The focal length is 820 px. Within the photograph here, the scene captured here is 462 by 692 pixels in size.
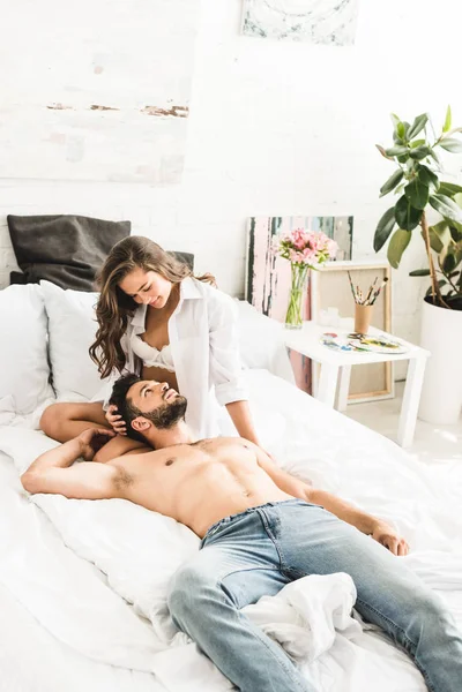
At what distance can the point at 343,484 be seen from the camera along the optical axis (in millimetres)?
2336

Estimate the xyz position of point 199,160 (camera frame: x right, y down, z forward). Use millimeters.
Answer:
(-136, -795, 3527)

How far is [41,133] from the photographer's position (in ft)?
10.1

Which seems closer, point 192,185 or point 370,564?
point 370,564

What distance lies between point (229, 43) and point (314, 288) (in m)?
1.16

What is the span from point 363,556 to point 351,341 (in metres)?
1.80

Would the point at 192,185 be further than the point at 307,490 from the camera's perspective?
Yes

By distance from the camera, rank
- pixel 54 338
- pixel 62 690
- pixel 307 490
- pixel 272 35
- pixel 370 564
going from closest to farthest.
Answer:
pixel 62 690, pixel 370 564, pixel 307 490, pixel 54 338, pixel 272 35

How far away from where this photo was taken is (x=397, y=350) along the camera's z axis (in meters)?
3.50

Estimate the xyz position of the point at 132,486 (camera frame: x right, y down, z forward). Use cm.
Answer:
(-26, 37, 219)

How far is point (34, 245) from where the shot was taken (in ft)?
10.2

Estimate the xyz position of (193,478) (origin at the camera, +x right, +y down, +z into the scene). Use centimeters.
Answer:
(-10, 35, 215)

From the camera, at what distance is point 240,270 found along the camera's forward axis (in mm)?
3770

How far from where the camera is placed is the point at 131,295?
2.57 metres

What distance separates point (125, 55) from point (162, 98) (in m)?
0.22

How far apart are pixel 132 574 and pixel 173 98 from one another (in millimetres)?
2118

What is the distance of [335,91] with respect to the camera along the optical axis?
374cm

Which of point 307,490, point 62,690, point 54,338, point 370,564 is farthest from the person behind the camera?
point 54,338

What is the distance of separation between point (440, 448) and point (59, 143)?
6.88 feet

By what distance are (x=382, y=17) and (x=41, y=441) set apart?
252 centimetres

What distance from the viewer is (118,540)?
1978mm

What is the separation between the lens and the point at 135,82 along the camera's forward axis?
321 centimetres

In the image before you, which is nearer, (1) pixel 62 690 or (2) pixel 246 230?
(1) pixel 62 690
